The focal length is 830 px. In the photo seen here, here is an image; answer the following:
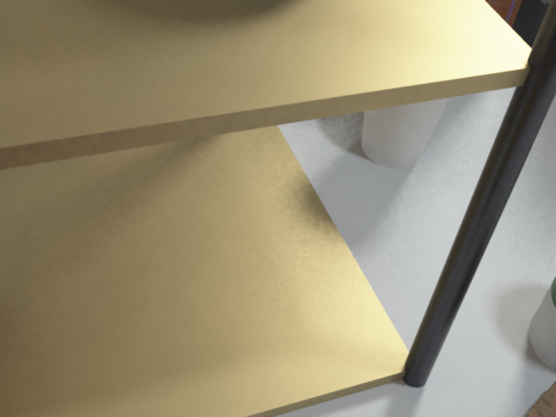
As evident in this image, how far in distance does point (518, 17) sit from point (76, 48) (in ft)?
1.840

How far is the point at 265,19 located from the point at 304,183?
26.1 centimetres

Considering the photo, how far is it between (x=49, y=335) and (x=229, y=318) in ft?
0.340

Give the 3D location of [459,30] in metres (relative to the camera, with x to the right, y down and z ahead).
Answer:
(0.075, -0.074, 0.345)

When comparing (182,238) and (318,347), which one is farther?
(182,238)

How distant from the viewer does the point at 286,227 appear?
55.4cm

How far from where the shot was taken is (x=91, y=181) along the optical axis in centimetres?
56.2

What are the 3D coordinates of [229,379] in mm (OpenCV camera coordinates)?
(-27, 96, 466)

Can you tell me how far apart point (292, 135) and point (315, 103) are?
1.099 feet

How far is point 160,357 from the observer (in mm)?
471

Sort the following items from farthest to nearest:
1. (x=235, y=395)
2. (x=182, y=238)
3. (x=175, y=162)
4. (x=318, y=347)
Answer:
(x=175, y=162), (x=182, y=238), (x=318, y=347), (x=235, y=395)

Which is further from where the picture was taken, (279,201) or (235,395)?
(279,201)

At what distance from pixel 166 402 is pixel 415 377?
0.470 feet

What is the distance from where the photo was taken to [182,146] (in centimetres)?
59.7

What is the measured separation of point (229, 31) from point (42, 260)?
245 millimetres

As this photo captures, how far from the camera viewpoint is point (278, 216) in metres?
0.560

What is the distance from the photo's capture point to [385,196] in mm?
601

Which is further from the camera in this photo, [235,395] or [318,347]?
[318,347]

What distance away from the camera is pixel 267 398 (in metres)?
0.460

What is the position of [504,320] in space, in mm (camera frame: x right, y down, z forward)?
(145, 72, 533)

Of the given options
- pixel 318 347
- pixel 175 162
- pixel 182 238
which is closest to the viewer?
pixel 318 347

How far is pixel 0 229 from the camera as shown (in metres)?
0.523

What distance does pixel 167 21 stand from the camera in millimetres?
324
